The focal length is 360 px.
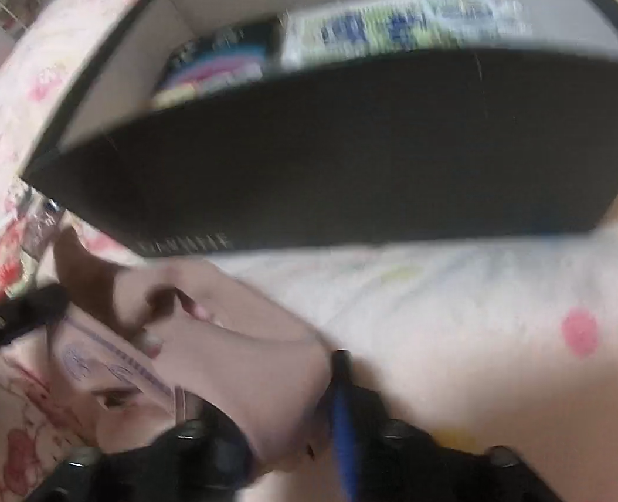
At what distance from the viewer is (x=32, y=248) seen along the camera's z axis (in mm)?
284

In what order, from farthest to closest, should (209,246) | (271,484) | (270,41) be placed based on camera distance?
(270,41)
(209,246)
(271,484)

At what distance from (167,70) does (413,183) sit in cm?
23.9

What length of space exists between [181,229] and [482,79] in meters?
0.16

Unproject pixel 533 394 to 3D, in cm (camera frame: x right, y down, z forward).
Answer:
(9.8, 6.0, 12.6)

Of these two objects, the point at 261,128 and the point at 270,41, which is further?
the point at 270,41

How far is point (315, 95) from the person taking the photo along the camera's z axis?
0.350 feet

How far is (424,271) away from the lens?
160 millimetres

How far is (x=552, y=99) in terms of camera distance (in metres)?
0.09

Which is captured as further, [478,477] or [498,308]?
[498,308]

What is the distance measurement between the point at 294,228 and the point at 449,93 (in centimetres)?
10.3

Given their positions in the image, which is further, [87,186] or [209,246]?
[209,246]

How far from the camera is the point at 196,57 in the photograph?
25.4cm

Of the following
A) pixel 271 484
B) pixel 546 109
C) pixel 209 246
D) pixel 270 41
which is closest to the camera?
pixel 546 109

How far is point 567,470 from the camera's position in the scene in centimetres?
10.7

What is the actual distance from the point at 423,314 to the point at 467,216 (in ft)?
0.16

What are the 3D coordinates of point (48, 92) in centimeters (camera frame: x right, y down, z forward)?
(-38.4, -24.4, 40.1)

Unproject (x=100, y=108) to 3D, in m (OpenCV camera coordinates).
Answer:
(-0.143, -0.101, 0.208)

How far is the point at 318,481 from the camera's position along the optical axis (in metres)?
0.14

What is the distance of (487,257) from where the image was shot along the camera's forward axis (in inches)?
6.11

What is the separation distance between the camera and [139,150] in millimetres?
134

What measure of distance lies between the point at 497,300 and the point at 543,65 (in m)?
0.10

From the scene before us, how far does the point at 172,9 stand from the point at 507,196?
0.33 meters
